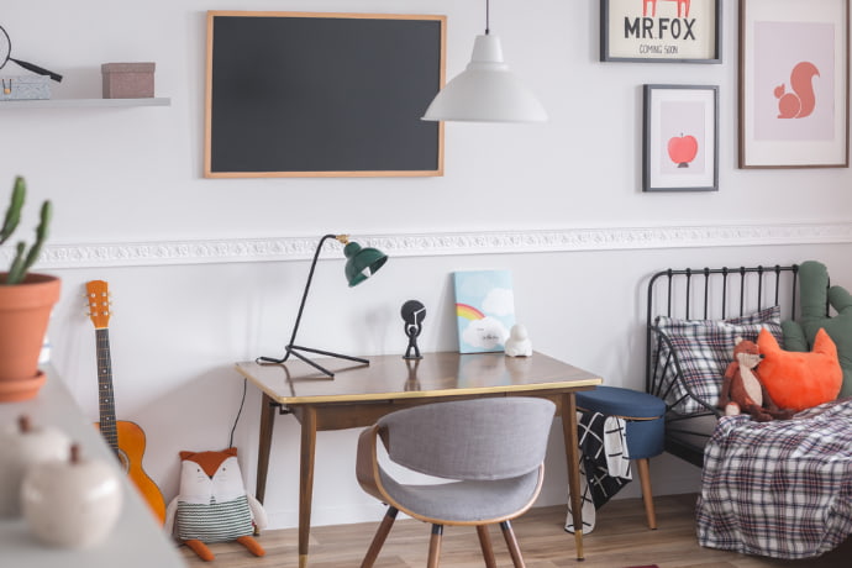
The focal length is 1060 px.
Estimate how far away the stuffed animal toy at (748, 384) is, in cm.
393.8
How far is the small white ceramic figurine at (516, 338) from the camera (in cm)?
386.8
